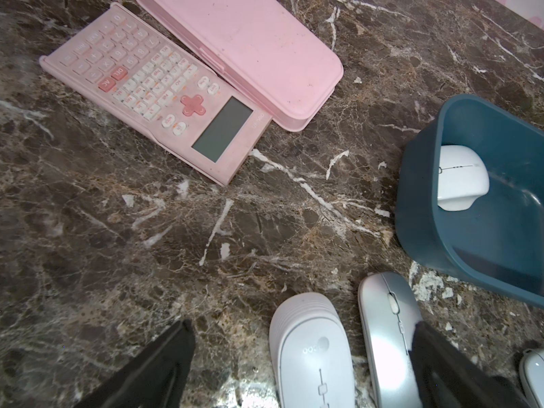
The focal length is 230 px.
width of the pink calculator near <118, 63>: 8.0 cm
